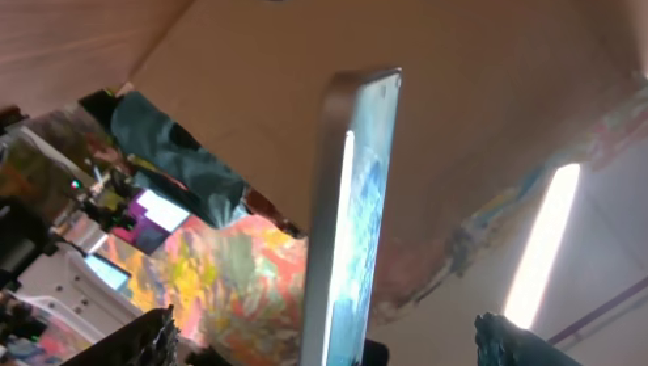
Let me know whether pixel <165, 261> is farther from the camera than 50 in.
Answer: Yes
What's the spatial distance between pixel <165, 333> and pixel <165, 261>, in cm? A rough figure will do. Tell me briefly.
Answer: As the crow flies, pixel <165, 333> to pixel <165, 261> is 300 cm.
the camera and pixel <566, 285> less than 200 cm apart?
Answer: No
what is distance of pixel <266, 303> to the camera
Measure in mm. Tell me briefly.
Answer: Along the camera's viewing axis, pixel <266, 303> is 3048 mm out.
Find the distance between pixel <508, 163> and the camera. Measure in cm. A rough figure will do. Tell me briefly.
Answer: The distance from the camera to pixel <508, 163> is 100 cm.
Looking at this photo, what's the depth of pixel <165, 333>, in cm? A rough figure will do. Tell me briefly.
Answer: Relative to the camera, pixel <165, 333> sits at a depth of 9 cm.
